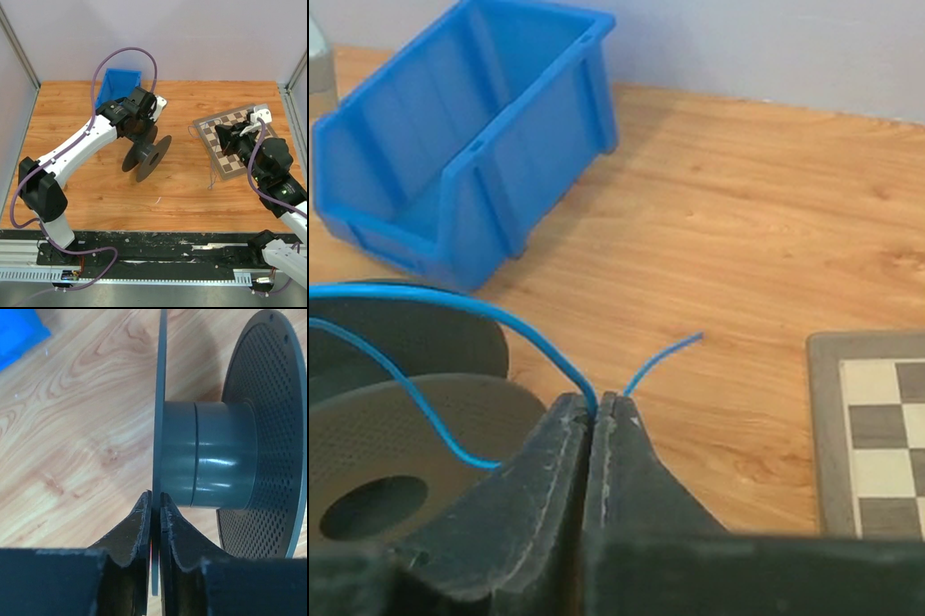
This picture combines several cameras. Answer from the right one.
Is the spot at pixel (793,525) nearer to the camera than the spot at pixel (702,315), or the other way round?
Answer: The spot at pixel (793,525)
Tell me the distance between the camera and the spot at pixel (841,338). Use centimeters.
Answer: Approximately 49 cm
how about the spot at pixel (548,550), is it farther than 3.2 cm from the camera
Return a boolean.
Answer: True
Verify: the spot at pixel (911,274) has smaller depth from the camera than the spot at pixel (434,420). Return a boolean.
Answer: False
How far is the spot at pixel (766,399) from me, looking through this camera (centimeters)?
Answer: Approximately 50 cm
